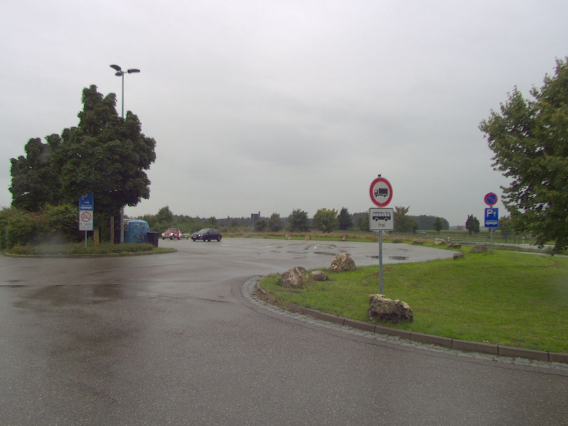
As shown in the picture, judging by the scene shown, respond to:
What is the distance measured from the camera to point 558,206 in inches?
384

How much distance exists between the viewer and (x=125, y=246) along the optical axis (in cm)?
2095

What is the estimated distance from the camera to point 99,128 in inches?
765

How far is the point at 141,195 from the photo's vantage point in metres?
19.3

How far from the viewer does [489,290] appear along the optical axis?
418 inches

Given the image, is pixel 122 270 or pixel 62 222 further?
pixel 62 222

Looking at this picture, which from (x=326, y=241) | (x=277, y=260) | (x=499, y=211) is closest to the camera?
(x=277, y=260)

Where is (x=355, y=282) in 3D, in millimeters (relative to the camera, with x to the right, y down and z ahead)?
(1809, 1747, 11018)

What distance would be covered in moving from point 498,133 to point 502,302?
5.02 meters

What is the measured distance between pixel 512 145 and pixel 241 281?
315 inches

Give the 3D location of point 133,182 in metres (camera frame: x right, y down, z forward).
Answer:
(-7.86, -1.54, 21.24)

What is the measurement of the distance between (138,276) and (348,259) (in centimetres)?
611

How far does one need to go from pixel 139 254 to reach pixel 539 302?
15.7 m

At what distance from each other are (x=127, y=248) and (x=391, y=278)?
515 inches

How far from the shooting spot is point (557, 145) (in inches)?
408

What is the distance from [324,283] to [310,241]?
4767cm

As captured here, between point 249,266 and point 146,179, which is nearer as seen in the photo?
point 249,266

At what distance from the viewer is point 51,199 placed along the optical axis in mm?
26756

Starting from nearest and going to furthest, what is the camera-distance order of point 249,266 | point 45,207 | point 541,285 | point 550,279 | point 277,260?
point 541,285
point 550,279
point 249,266
point 277,260
point 45,207

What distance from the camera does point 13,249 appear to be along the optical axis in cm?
1941

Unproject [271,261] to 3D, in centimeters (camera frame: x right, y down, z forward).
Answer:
(-55, 190, 1695)

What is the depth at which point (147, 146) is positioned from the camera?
67.3 ft

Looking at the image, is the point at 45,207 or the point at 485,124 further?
the point at 45,207
